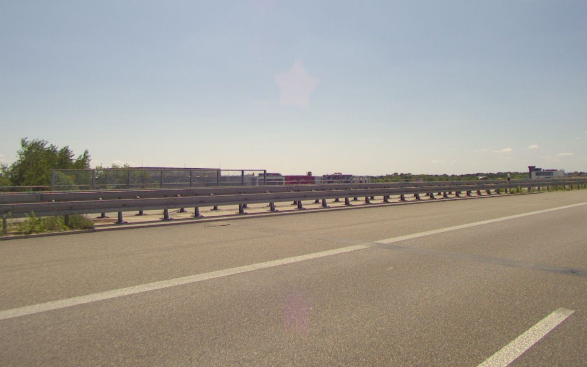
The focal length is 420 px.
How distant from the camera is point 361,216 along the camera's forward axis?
13053mm

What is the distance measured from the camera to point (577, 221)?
12.4 metres

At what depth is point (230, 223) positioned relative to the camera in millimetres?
11151

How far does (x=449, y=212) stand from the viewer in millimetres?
14486

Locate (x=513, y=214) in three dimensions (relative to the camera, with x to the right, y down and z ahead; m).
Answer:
(7.11, 0.94, 14.22)

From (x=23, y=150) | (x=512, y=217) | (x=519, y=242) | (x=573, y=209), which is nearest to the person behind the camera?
(x=519, y=242)

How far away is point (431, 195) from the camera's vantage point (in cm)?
2241

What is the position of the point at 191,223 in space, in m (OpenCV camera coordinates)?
(-2.74, 1.03, 11.13)

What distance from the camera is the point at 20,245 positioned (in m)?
7.62

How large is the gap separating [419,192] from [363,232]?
15195 mm

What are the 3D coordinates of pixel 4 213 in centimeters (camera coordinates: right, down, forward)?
(-637, 64, 886)

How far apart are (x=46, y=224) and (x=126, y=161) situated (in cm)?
5594

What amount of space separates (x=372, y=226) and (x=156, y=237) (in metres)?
5.29

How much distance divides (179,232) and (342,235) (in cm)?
372

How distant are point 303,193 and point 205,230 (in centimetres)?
584

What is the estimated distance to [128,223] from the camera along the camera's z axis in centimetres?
1053

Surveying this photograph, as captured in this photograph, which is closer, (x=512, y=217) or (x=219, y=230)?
(x=219, y=230)

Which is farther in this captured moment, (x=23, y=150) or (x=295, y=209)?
(x=23, y=150)

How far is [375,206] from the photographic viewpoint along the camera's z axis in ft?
54.0

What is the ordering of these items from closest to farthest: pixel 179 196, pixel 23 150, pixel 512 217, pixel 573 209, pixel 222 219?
pixel 222 219, pixel 512 217, pixel 179 196, pixel 573 209, pixel 23 150

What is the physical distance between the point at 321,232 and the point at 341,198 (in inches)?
394

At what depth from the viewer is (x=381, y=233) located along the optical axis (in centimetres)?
964
